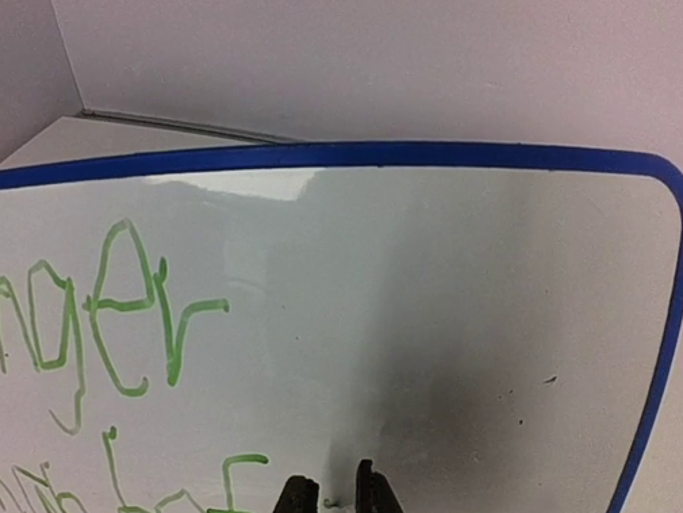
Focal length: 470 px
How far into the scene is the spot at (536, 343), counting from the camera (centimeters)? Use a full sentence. The spot at (536, 343) has a depth from the camera of 11.7 centimeters.
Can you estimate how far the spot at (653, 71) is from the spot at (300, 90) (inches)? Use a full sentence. As the crow flies, the spot at (300, 90) to the spot at (653, 71) is 14.3 inches.
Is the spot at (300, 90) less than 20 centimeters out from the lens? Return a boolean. False
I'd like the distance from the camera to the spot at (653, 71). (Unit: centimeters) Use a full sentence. Looking through the camera, the spot at (653, 71) is about 31.6 centimeters away.
